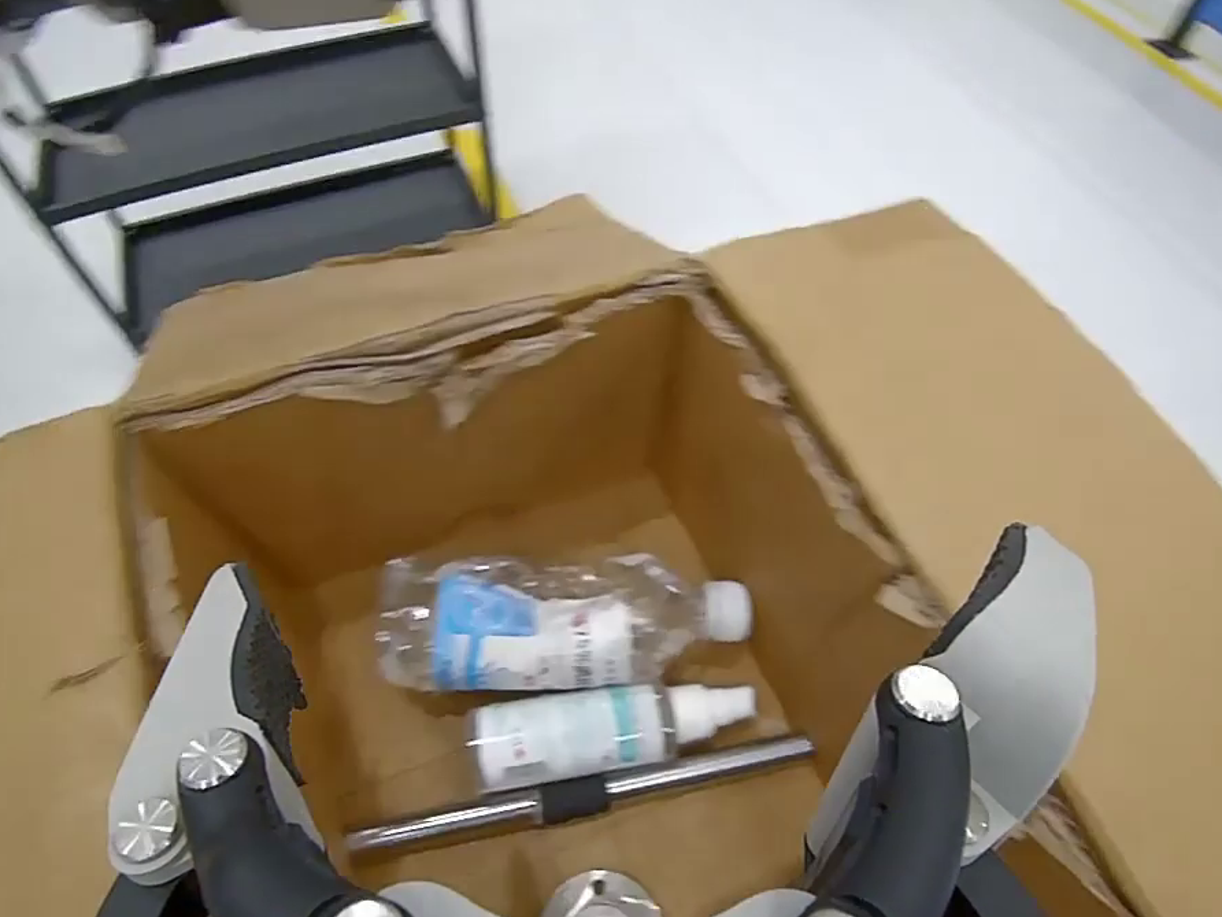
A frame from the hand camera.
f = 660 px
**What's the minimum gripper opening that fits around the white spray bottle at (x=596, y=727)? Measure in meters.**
0.037

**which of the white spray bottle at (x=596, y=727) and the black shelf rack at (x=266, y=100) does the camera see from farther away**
black shelf rack

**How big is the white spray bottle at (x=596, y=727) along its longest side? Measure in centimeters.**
13.5

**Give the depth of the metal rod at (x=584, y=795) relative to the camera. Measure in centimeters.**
30.0

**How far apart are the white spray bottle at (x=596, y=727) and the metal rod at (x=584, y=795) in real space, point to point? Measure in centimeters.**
3.1

